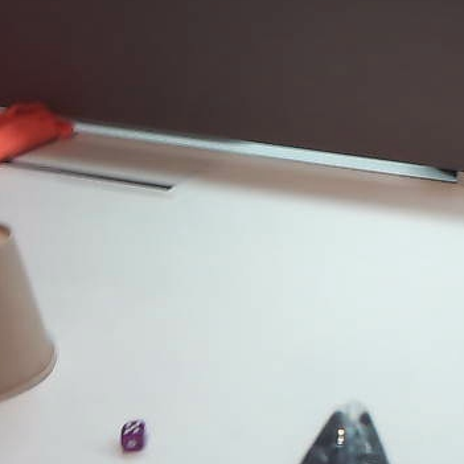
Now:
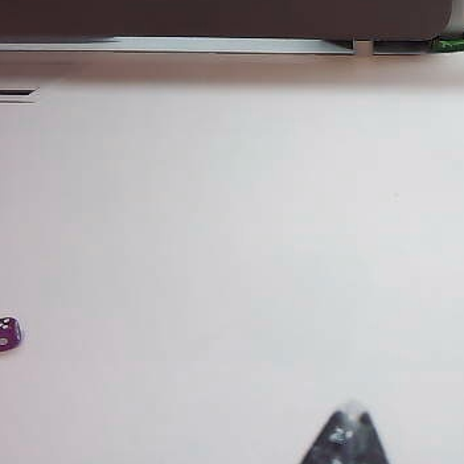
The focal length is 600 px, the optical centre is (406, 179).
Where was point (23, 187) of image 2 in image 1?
[158, 281]
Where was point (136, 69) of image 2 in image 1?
[262, 175]
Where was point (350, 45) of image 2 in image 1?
[455, 174]
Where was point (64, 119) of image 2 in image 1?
[198, 218]
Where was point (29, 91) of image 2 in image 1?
[171, 185]
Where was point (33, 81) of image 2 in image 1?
[175, 176]
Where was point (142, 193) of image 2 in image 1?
[258, 304]
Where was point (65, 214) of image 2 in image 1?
[192, 316]
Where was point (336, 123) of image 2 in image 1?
[436, 255]
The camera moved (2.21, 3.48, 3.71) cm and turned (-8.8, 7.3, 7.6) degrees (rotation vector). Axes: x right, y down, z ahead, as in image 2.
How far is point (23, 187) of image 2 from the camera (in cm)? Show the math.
Same point in image 1: (158, 281)
Lens distortion: small
With the camera's turn undone = (158, 281) rotated by (8.8, -7.3, -7.6) degrees = (80, 230)
Parallax in x = 80 − 23 = 57 px
Pixels from centre = 80 − 406 = -326 px
Depth = (focal length × move right − pixels from centre × move ahead) ÷ parallax = (600 × 2.21 − (-326) × 3.71) ÷ 57 = (1326 − (-1209.46)) ÷ 57 = 2535.46 ÷ 57 = 44.5 cm
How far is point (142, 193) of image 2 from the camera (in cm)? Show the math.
Same point in image 1: (258, 304)
Lens distortion: small
With the camera's turn undone = (258, 304) rotated by (8.8, -7.3, -7.6) degrees = (191, 237)
Parallax in x = 191 − 142 = 49 px
Pixels from centre = 191 − 406 = -215 px
Depth = (focal length × move right − pixels from centre × move ahead) ÷ parallax = (600 × 2.21 − (-215) × 3.71) ÷ 49 = (1326 − (-797.65)) ÷ 49 = 2123.65 ÷ 49 = 43.3 cm
